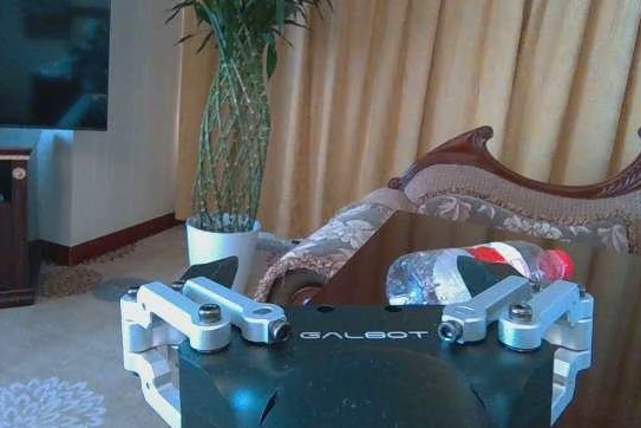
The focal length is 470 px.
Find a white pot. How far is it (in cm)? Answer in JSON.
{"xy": [207, 246], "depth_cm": 195.3}
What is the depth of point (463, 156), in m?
1.810
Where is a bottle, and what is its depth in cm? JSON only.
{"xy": [422, 278], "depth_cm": 36.4}
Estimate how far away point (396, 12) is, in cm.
236.3
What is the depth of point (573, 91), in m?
2.161
